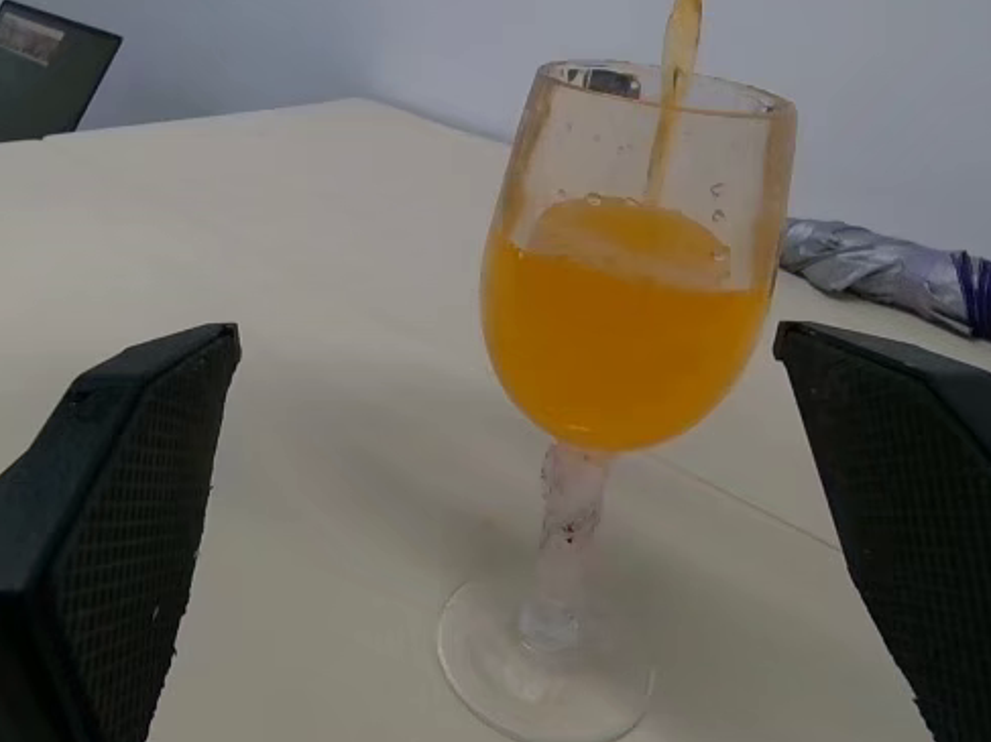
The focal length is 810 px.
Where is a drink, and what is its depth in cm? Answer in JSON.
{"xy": [621, 334], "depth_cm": 18.0}
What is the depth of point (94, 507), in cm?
6.4
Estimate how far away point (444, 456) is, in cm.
32.0
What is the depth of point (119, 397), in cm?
7.4
